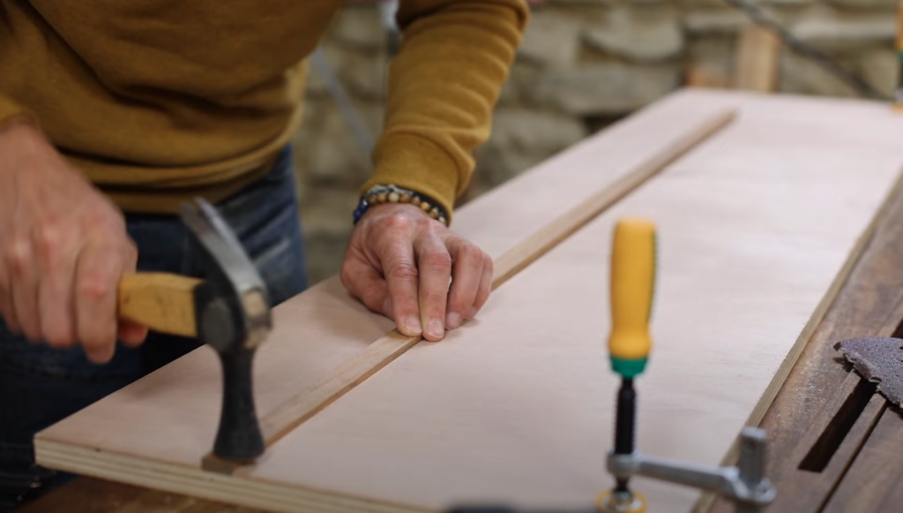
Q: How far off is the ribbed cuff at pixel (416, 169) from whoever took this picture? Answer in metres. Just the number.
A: 1.48
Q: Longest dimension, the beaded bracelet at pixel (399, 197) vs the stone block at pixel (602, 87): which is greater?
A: stone block
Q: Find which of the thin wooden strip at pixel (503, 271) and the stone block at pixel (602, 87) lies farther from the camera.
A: stone block
